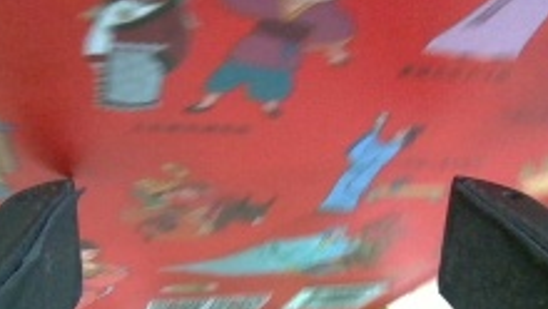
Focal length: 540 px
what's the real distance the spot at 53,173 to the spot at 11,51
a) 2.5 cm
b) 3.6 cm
a
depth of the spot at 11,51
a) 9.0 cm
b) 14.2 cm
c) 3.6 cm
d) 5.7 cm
a
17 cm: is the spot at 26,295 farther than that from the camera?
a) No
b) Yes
a
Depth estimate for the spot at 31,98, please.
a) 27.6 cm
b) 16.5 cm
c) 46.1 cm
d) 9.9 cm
d
